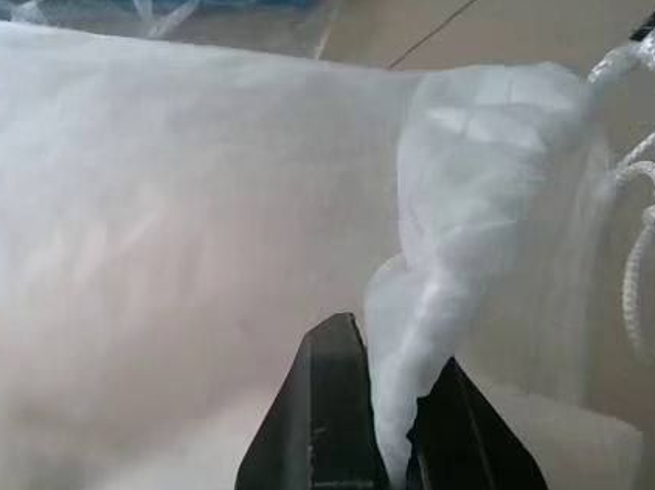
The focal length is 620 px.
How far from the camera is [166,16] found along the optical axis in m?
0.322

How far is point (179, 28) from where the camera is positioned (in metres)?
0.324

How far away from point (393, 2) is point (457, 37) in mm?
50

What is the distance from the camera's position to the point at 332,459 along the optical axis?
6.0cm

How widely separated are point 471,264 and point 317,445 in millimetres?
27

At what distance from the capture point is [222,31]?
1.083 feet

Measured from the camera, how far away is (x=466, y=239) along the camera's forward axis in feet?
0.243

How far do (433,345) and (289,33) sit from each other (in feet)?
0.990

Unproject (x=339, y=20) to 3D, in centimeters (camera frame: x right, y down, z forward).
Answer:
(0.6, -12.6, 35.7)

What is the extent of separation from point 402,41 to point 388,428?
312 mm

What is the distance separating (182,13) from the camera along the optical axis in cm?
32.4

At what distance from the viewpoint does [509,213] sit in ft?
0.257

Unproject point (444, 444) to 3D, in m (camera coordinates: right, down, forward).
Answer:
(0.012, 0.021, 0.062)

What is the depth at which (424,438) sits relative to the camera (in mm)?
63

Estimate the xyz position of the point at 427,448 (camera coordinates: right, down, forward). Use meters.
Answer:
(0.010, 0.021, 0.062)

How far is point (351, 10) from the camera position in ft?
1.203

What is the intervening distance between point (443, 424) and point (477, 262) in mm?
19

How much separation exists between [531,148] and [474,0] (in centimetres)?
32.7
